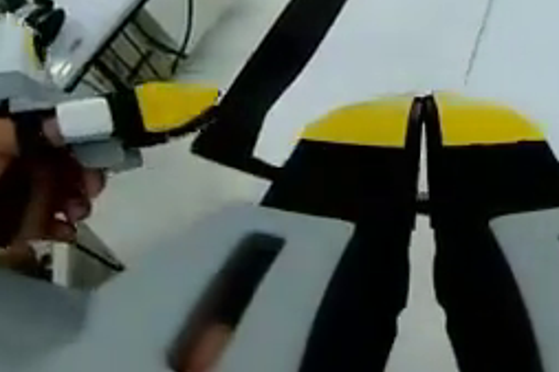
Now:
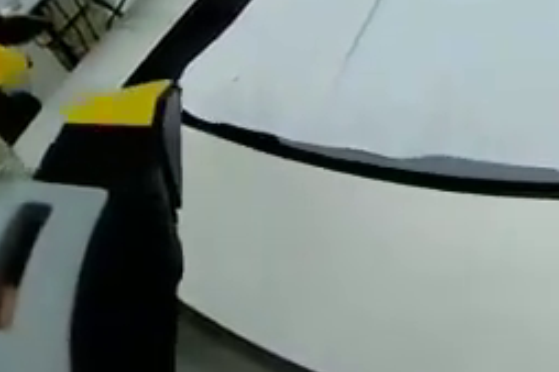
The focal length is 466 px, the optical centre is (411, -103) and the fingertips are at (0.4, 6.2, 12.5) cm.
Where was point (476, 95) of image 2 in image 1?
out of view
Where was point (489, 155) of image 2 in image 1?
out of view
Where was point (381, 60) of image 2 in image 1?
[512, 75]
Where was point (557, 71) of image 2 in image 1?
out of view
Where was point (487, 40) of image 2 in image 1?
out of view
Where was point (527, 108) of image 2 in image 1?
out of view
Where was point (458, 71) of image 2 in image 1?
out of view
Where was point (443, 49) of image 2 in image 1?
out of view
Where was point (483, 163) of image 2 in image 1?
out of view
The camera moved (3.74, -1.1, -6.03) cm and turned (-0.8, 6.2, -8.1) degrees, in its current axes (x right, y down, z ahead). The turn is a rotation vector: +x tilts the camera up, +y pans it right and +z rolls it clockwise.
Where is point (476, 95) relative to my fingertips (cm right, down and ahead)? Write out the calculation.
In image 1: out of view, so can't triangulate
Depth ≈ 27.4 cm
Right of the camera ≈ 4.1 cm
Down from the camera ≈ 12.5 cm
From the fingertips = (right, down, depth) - fingertips = (4.1, 12.5, 27.4) - (0.4, 6.2, 12.5) = (3.7, 6.3, 14.9) cm
Between the fingers? no
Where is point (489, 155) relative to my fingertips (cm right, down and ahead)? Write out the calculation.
In image 1: out of view, so can't triangulate
Depth ≈ 23.0 cm
Right of the camera ≈ 4.3 cm
Down from the camera ≈ 14.5 cm
From the fingertips = (right, down, depth) - fingertips = (4.3, 14.5, 23.0) - (0.4, 6.2, 12.5) = (3.9, 8.3, 10.5) cm
Between the fingers? no
